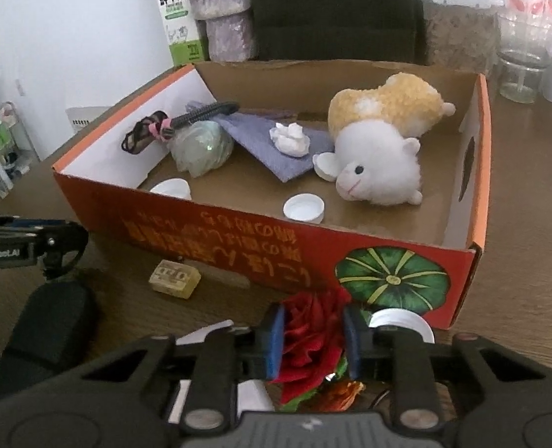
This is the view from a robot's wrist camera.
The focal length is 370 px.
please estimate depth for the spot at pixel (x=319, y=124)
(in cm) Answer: 38.2 centimeters
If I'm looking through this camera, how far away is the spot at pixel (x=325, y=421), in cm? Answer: 5.5 centimeters
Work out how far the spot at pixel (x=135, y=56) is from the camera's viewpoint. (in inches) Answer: 34.0 inches
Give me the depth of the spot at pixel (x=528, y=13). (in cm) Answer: 35.2 centimeters
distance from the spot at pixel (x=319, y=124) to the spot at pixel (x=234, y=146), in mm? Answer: 94 millimeters
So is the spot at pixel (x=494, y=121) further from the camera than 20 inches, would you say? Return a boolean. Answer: false
